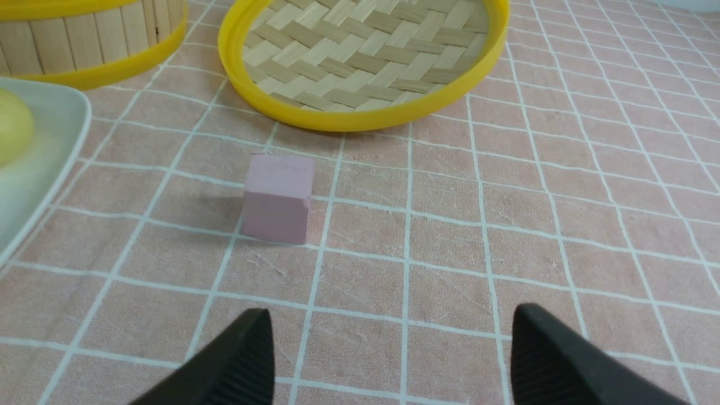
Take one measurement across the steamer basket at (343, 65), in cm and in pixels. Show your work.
True size ≈ 20.0 cm
Edges: (224, 65), (493, 65)
Apparent size = 493 - 224 = 269 px
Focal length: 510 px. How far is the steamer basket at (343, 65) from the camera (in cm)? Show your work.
Depth = focal length * true size / apparent size = 510 * 20.0 / 269 = 37.9 cm
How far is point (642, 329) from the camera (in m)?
0.278
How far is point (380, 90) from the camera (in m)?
0.373
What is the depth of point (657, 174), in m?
0.389
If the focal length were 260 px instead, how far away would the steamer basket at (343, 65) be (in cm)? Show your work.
Depth = focal length * true size / apparent size = 260 * 20.0 / 269 = 19.3 cm
